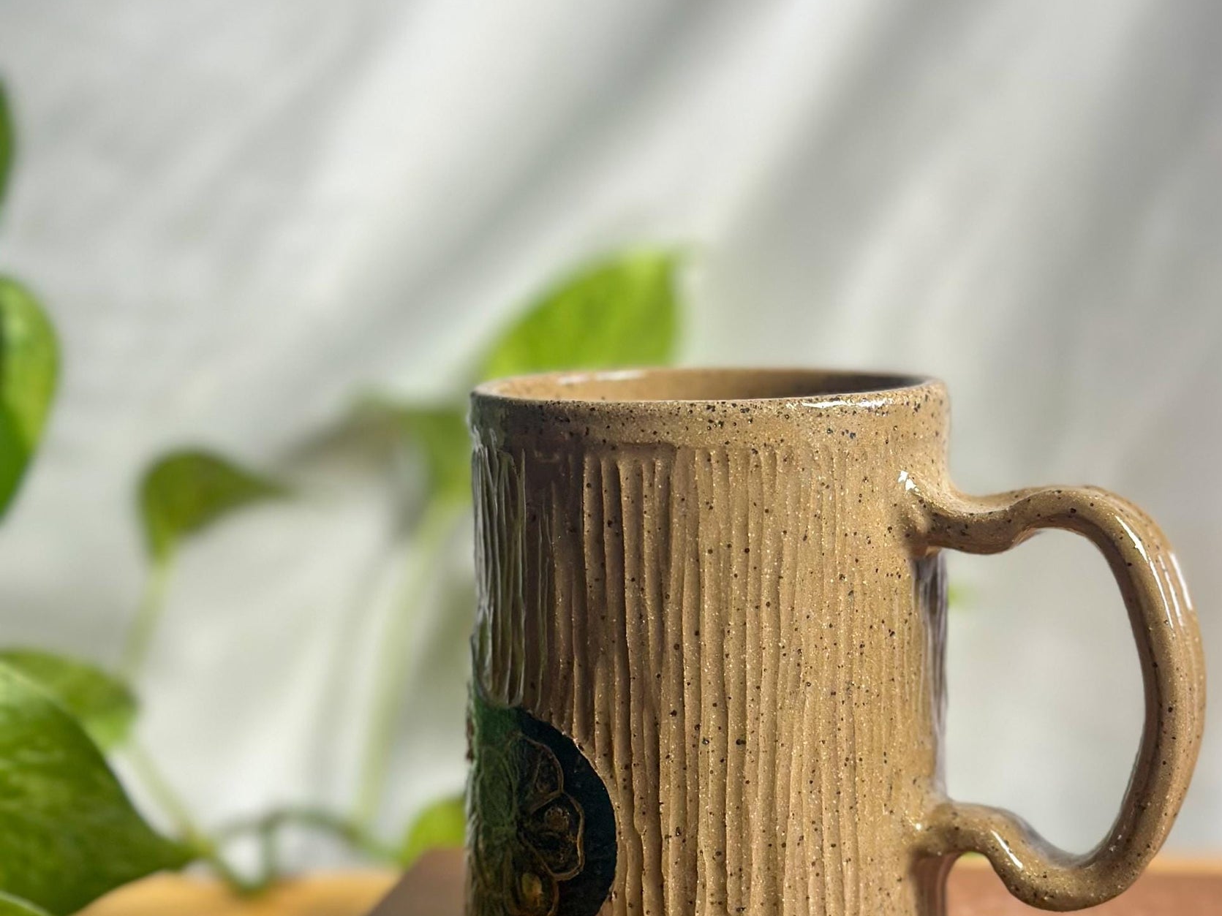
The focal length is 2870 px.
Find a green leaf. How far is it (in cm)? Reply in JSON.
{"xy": [597, 321], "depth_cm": 67.7}
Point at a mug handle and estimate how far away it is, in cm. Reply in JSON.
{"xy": [1162, 689], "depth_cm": 46.7}
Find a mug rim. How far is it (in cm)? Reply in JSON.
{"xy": [710, 387], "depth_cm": 53.5}
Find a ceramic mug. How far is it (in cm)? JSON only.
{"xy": [752, 711], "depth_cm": 47.0}
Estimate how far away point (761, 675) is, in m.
0.470
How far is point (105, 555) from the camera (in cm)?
70.7
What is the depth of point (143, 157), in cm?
68.8
